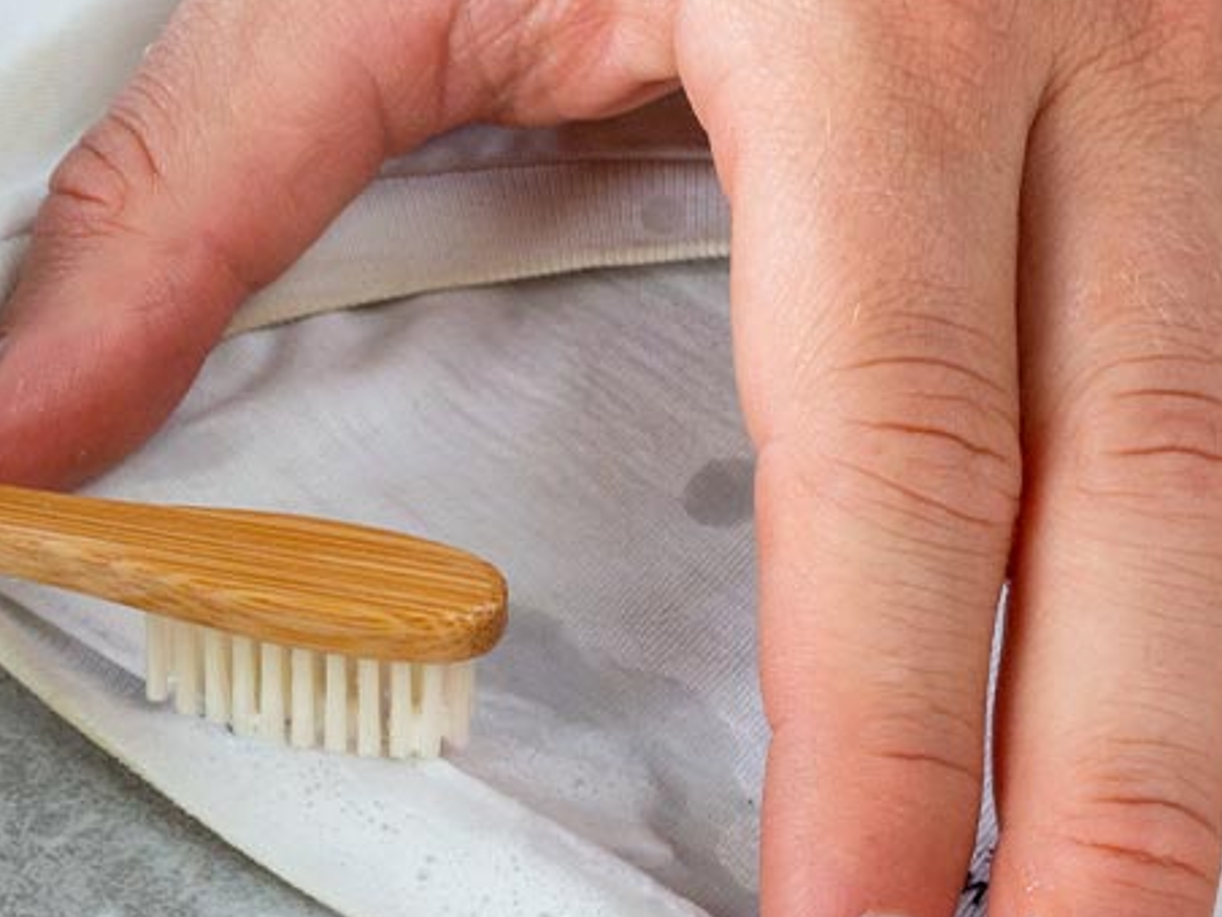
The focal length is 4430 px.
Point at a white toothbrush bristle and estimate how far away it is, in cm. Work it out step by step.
Location: (309, 693)
Edge pixels: (147, 664), (471, 723)
Apparent size = √((471 − 147)² + (723 − 664)²) = 329 px
True size ≈ 2.8 cm
Depth = focal length × true size / apparent size = 4430 × 2.8 / 329 = 37.7 cm
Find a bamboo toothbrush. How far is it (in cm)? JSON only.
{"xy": [160, 561], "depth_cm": 37.3}
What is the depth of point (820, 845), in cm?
36.1
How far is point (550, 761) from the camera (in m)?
0.384
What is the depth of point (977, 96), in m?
0.398
